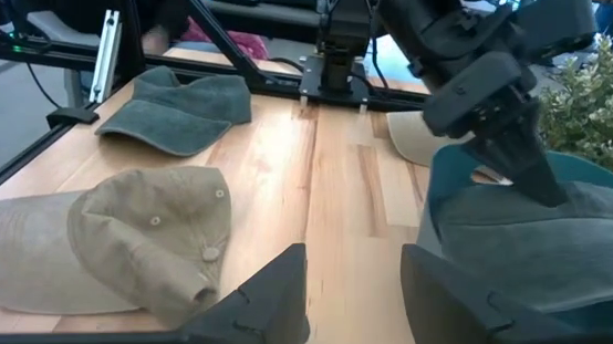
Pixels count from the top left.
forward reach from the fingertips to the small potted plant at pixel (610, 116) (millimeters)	240
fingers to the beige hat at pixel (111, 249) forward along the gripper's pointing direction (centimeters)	14.1
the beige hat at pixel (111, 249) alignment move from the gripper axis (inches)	left by 6.8, then down by 2.9
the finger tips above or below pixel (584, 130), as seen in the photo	below
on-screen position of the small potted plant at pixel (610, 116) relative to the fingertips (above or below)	above
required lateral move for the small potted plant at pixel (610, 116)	right
